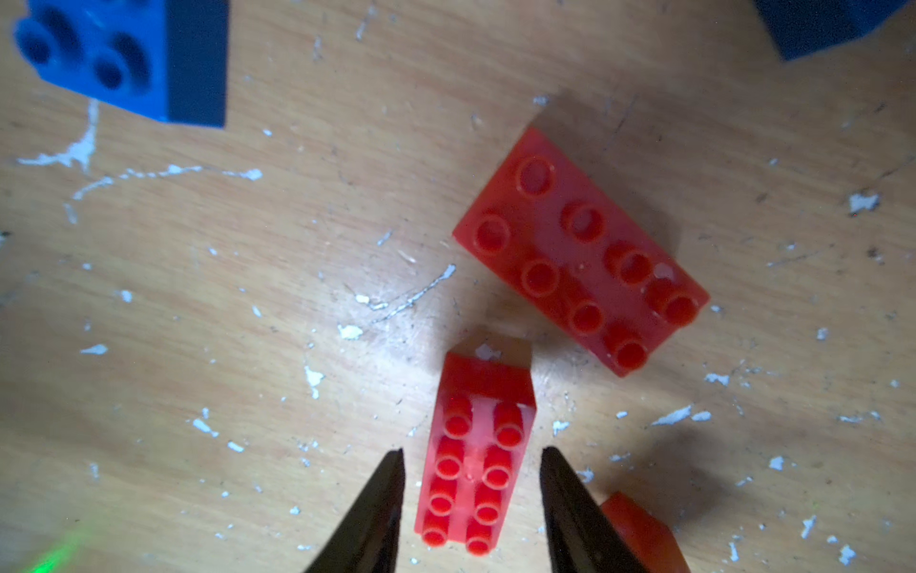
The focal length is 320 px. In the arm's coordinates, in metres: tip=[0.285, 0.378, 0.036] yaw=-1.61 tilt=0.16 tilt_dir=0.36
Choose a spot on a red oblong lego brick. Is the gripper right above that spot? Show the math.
Red oblong lego brick: at (476, 461)
Spot straight below the gripper: (467, 445)
Offset right in the image ≈ 0.002 m
Offset up in the image ≈ -0.007 m
Image right, in the arm's axes = (cos(yaw), sin(yaw)) = (cos(-1.61), sin(-1.61)) = (-0.039, -0.999)
Image up, in the arm's axes = (-sin(yaw), cos(yaw)) = (0.999, -0.039)
Move = offset right × image right + offset up × image up = 0.002 × (-0.039, -0.999) + (-0.007) × (0.999, -0.039) = (-0.007, -0.002) m
Goal = tip + move = (0.285, 0.378) + (-0.007, -0.002) = (0.278, 0.376) m
Length of the move = √((-0.007)² + (-0.002)²) = 0.007 m
Lined up (within 0.02 m)? 0.007 < 0.02, so yes
